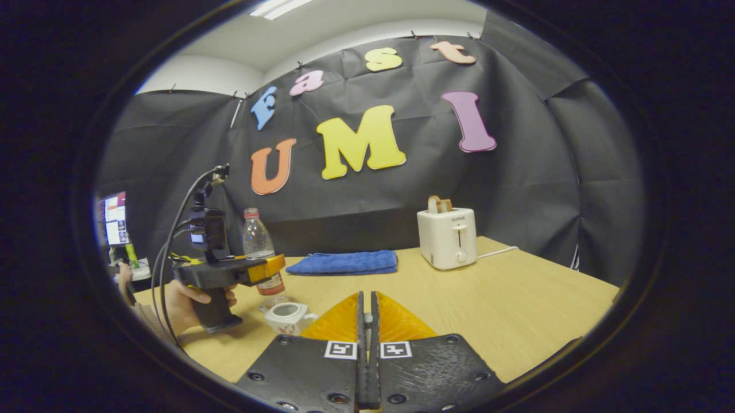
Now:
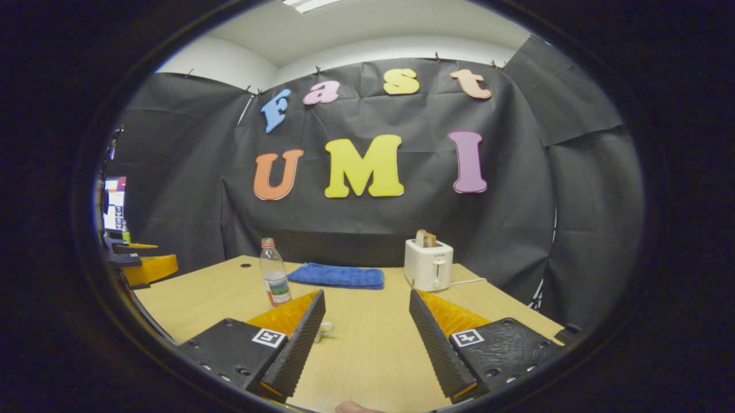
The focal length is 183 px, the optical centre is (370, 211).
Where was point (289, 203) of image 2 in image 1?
[287, 193]
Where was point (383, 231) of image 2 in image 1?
[390, 206]
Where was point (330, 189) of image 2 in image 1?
[327, 170]
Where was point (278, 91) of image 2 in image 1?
[264, 90]
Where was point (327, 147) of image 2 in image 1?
[318, 129]
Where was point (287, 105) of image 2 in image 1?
[275, 101]
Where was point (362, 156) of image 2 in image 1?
[355, 131]
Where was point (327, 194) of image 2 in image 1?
[325, 176]
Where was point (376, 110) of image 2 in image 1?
[363, 87]
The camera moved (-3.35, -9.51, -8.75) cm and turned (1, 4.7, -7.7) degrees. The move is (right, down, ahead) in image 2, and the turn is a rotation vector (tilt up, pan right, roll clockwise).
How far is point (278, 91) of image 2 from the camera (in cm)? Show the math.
Same point in image 1: (264, 90)
Lens distortion: too large to triangulate
Estimated depth ~ 96.2 cm
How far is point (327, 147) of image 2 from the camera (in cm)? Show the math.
Same point in image 1: (318, 129)
Lens distortion: too large to triangulate
Estimated depth ~ 83.6 cm
